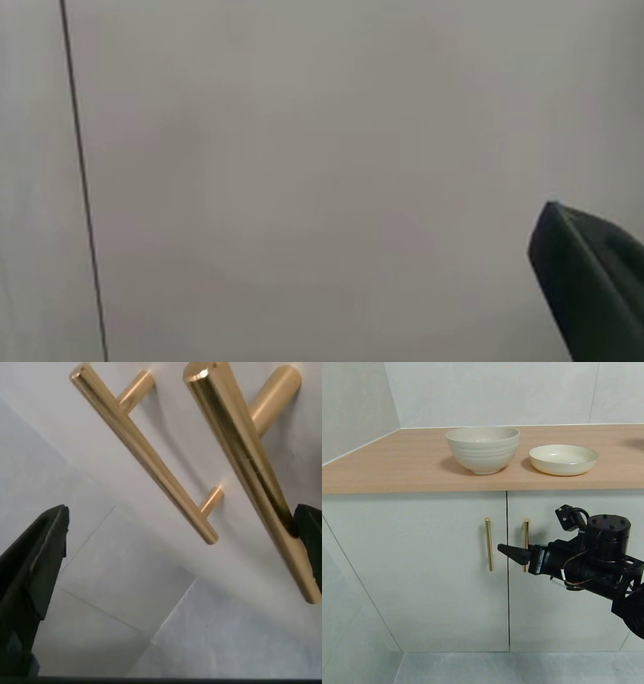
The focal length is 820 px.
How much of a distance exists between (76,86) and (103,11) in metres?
0.059

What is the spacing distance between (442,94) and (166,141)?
0.619 ft

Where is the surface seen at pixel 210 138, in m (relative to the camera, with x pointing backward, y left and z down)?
(-0.569, 0.078, -0.029)

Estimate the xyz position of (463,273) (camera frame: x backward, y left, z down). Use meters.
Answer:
(-0.674, -0.110, 0.075)

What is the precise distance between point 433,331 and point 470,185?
15.6cm

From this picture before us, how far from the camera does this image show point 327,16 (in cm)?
52.3

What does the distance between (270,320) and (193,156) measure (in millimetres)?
180

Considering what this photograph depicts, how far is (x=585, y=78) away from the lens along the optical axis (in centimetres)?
57.3

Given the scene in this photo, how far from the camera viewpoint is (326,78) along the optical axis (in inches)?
21.67

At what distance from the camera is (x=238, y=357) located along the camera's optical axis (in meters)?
0.700

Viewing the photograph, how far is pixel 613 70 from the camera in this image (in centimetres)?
57.2

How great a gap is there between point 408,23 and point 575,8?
100mm

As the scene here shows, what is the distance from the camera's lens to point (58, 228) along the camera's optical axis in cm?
60.0

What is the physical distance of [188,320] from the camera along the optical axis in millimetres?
673

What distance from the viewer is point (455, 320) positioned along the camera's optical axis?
706 millimetres

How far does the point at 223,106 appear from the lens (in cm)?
55.5

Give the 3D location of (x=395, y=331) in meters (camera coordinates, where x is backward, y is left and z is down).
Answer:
(-0.708, -0.061, 0.129)

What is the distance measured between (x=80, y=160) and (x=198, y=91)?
103 mm
